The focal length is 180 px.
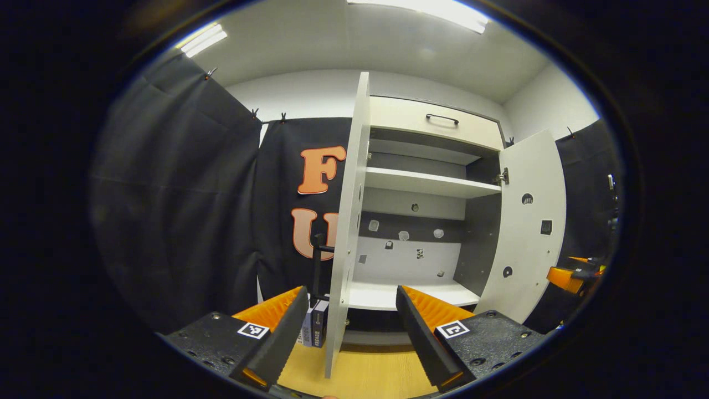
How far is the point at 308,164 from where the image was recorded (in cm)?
95.0

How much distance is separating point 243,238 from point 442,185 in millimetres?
1025

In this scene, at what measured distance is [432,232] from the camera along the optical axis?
25.85 inches

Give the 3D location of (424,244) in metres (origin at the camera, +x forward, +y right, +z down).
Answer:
(0.659, 0.287, 0.190)

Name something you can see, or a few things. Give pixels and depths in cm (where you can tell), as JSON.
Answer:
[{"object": "top drawer", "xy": [437, 122], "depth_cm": 42.7}, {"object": "wooden floor", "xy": [365, 377]}, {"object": "shoe cabinet", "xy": [421, 183], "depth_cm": 46.1}]

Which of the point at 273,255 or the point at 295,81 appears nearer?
the point at 273,255

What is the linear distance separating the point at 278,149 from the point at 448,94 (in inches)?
57.39

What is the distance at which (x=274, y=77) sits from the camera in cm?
116.2

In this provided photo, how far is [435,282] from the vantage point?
0.60 meters

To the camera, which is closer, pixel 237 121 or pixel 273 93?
pixel 237 121

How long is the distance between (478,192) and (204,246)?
114.6 centimetres

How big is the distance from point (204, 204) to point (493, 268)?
114.2 centimetres

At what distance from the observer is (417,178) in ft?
1.35

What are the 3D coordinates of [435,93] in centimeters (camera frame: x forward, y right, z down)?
(109.4, 68.9, -102.9)

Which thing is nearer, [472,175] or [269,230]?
[472,175]

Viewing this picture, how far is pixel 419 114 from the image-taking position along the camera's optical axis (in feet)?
1.44

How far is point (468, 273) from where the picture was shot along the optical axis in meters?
0.51

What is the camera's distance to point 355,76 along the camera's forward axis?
42.52 inches
